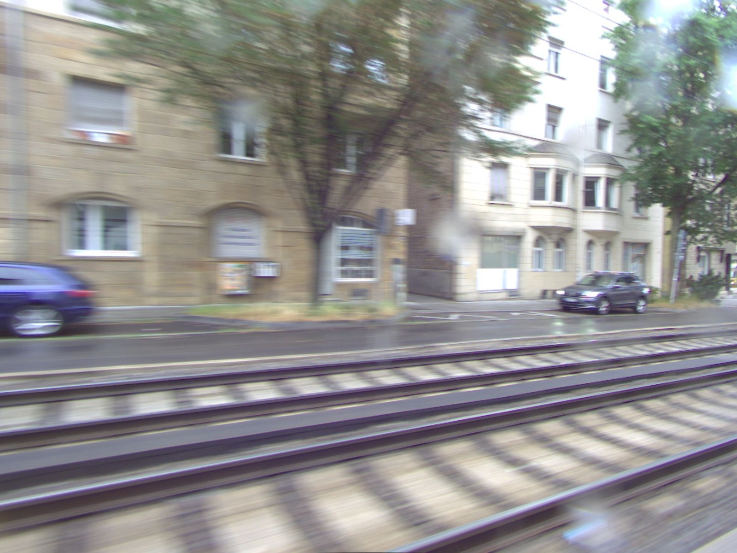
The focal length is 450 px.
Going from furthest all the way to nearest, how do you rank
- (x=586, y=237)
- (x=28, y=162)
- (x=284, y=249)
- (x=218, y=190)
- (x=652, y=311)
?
(x=586, y=237)
(x=652, y=311)
(x=284, y=249)
(x=218, y=190)
(x=28, y=162)

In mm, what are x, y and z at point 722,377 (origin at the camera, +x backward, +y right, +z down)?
(-7054, 5590, 1524)

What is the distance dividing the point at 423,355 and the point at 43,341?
742 centimetres

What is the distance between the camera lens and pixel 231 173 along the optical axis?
602 inches

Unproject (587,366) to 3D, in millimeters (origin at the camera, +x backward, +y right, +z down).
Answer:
(-7585, 3701, 1455)

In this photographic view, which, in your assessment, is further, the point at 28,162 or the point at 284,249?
the point at 284,249

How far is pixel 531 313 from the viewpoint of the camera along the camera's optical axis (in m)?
16.4

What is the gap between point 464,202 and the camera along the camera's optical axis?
800 inches

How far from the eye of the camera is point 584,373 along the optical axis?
6609 mm

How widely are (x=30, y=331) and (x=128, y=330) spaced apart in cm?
174

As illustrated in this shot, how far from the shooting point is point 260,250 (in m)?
16.2

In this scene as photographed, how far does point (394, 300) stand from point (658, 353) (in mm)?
8479

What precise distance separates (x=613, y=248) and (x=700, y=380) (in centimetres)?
2158

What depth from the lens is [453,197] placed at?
20.4 meters

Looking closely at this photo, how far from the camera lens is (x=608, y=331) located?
11.6m

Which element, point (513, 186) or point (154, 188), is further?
point (513, 186)

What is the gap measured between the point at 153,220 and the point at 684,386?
45.7 ft

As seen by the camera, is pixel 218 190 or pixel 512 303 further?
pixel 512 303

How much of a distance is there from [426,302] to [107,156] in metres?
12.0

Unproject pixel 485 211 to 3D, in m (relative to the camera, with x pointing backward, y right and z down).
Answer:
(-20.95, 5.43, -2.88)

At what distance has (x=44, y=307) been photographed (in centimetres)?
919

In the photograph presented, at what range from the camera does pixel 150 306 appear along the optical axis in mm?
13666

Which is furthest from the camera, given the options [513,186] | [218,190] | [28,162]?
[513,186]
